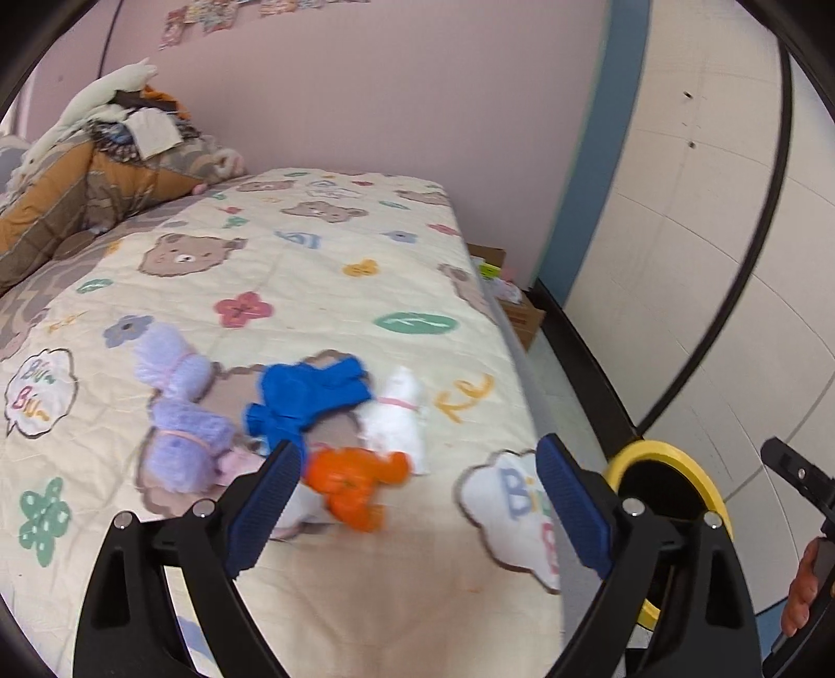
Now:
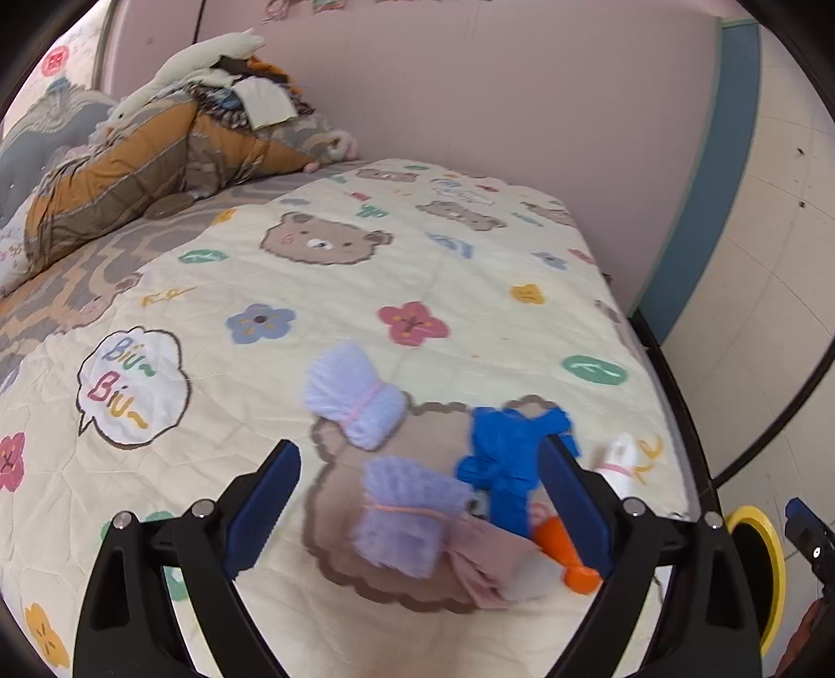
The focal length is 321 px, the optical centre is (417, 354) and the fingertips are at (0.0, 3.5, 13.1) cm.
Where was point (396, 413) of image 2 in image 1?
[201, 376]
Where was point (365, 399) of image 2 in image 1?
[173, 365]
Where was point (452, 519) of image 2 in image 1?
[211, 446]
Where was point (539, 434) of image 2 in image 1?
[322, 380]
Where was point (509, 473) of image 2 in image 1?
[278, 413]
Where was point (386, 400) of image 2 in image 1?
[190, 366]
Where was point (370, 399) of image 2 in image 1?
[177, 366]
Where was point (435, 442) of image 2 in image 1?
[234, 397]
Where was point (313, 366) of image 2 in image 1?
[136, 345]
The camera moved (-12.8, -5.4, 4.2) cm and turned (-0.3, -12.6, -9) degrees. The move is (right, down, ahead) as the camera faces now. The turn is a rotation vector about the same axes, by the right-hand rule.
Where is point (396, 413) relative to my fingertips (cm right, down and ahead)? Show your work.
Match in image 1: (201, 376)
Lens distortion: too large to triangulate
Depth by eye ≈ 24.6 cm
Right of the camera = (x − centre x) × depth ÷ focal length = (396 − 417) × 24.6 ÷ 321 = -1.6 cm
Down from the camera = (y − centre y) × depth ÷ focal length = (413 − 354) × 24.6 ÷ 321 = 4.5 cm
Offset = (right, down, depth) − fingertips = (-1.6, 4.5, 24.6) − (0.0, 3.5, 13.1) = (-1.6, 1.0, 11.5) cm
Would the fingertips close on that exact spot? no
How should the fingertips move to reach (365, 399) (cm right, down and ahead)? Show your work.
Match in image 1: (173, 365)
Lens distortion: too large to triangulate
Depth by eye ≈ 23.0 cm
Right of the camera = (x − centre x) × depth ÷ focal length = (365 − 417) × 23.0 ÷ 321 = -3.7 cm
Down from the camera = (y − centre y) × depth ÷ focal length = (399 − 354) × 23.0 ÷ 321 = 3.2 cm
Offset = (right, down, depth) − fingertips = (-3.7, 3.2, 23.0) − (0.0, 3.5, 13.1) = (-3.7, -0.3, 9.9) cm
Would the fingertips close on that exact spot? no
